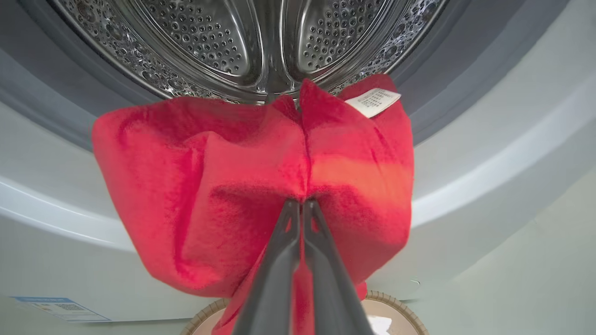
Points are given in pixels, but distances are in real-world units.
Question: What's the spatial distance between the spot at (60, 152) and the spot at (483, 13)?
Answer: 10.8 inches

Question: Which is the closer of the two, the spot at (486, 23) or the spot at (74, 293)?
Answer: the spot at (486, 23)

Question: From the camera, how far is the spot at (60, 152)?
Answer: 5.4 inches

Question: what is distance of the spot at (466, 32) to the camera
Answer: 5.5 inches

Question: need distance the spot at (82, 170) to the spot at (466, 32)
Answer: 10.6 inches

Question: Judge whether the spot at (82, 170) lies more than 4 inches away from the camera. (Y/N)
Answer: Y

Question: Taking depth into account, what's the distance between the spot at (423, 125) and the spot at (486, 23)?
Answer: 2.7 inches

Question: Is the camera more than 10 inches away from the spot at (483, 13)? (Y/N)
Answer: N

